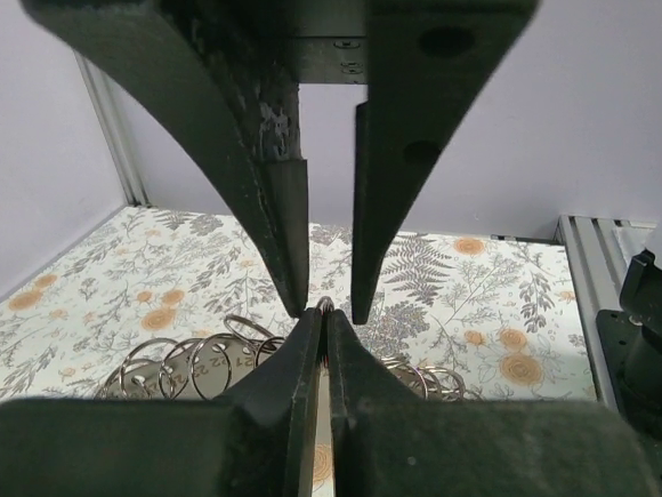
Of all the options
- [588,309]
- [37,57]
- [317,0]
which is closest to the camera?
[317,0]

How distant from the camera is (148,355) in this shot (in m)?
0.48

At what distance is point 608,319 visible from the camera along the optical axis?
45.7 cm

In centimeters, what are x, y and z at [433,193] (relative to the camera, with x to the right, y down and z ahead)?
(15.8, -8.5, 69.0)

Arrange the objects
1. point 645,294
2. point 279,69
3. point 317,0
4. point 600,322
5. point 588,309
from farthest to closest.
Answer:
point 588,309 > point 600,322 > point 645,294 > point 279,69 > point 317,0

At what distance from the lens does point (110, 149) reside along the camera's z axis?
790mm

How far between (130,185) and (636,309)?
31.49 inches

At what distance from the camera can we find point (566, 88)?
56.4cm

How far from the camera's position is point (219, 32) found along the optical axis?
0.255ft

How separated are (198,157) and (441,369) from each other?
388 mm

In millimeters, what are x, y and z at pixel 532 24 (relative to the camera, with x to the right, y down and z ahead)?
(243, -270, 537)

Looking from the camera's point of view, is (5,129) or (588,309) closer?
(588,309)

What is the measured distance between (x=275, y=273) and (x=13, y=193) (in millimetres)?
661

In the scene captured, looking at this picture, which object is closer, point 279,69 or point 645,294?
point 279,69

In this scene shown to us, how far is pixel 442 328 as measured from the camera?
1.580 feet

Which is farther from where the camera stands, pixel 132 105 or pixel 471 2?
pixel 132 105

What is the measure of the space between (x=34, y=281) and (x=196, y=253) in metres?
0.22

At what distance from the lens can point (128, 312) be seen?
54.3 cm

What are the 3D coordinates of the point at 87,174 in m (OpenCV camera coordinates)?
(-0.410, -0.125, 0.747)

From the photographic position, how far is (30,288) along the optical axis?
0.60 metres

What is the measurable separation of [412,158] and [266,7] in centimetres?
4.0

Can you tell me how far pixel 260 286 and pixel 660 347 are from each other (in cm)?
41.8

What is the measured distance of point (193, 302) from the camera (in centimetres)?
55.1
